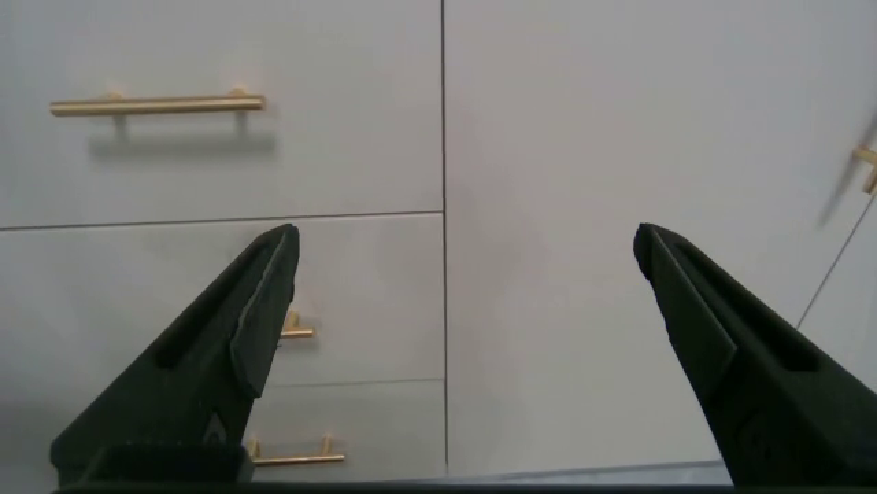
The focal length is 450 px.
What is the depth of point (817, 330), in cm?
51.9
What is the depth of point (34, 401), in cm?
51.2
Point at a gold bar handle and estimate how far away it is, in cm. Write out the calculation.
Location: (111, 104)
Endpoints: (49, 107), (264, 99)
Size in the image = sqrt((264 - 49)^2 + (107 - 99)^2) = 215 px
Physical size: about 14.0 cm
Distance from the camera = focal length * physical size / size in the image = 450 * 14.0 / 215 = 29.3 cm
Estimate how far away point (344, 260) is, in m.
0.41
